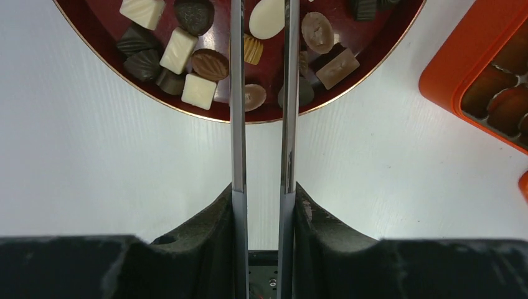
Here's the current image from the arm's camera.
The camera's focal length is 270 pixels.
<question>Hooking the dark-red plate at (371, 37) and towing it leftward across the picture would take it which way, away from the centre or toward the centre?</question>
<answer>toward the centre</answer>
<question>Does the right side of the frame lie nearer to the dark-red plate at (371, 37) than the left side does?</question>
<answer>yes</answer>
